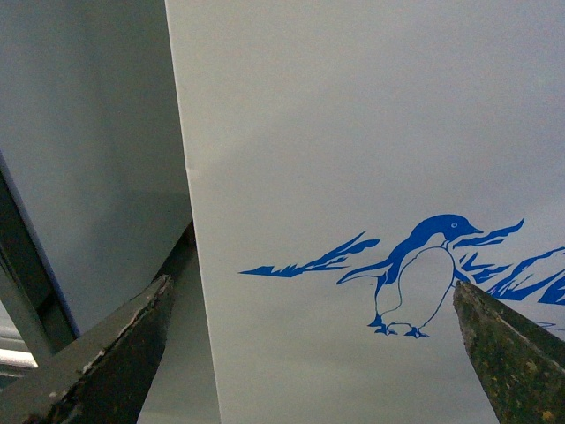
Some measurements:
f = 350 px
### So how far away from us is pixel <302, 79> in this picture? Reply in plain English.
The camera sees pixel <302, 79> at a depth of 20.6cm.

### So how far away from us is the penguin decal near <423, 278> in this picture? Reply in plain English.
The camera sees the penguin decal near <423, 278> at a depth of 27.6cm.

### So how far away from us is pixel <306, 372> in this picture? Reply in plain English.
The camera sees pixel <306, 372> at a depth of 35.7cm.

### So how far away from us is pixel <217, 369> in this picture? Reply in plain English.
The camera sees pixel <217, 369> at a depth of 37.6cm.

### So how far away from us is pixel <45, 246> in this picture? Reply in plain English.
The camera sees pixel <45, 246> at a depth of 43.1cm.

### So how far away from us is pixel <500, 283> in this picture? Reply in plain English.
The camera sees pixel <500, 283> at a depth of 26.9cm.

